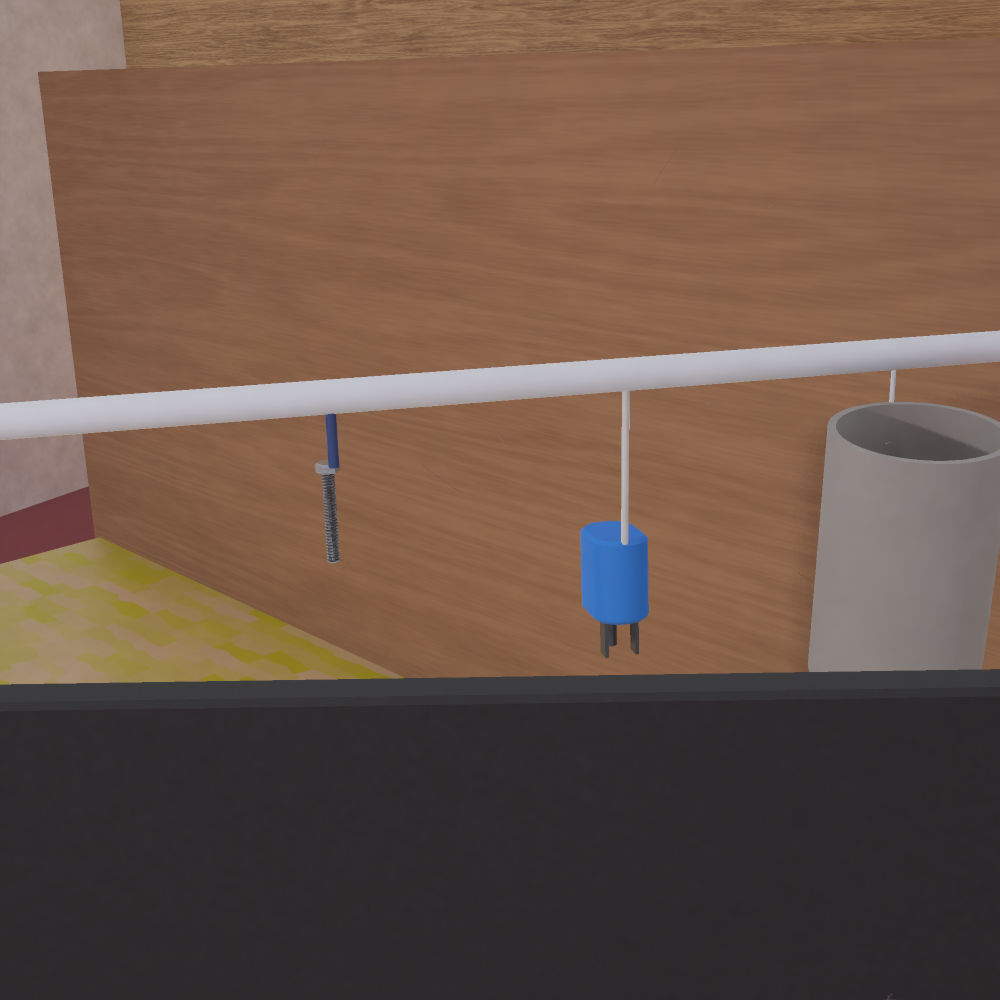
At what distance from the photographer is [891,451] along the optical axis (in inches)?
20.77

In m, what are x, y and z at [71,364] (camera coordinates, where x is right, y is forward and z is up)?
(-1.296, 4.017, 0.410)

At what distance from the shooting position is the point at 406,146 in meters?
1.011

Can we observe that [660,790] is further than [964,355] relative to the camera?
No

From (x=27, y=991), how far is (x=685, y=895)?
0.343 feet

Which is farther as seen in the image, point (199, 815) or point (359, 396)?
point (359, 396)

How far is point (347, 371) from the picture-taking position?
1131mm

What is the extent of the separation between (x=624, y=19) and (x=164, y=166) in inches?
86.04

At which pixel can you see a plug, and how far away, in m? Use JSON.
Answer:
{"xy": [614, 580], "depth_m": 0.515}

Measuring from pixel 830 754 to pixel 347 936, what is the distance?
0.260ft

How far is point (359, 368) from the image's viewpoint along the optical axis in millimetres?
1118

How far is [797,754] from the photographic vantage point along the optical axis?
19.6cm

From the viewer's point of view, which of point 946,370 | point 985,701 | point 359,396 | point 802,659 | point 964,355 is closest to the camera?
point 985,701

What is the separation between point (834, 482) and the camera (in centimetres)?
49.1

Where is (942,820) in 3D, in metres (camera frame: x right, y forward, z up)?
(0.066, 0.199, -0.048)

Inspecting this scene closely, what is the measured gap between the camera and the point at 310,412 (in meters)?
0.465

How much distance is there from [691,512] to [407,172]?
35.1 cm

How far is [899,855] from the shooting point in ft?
0.658
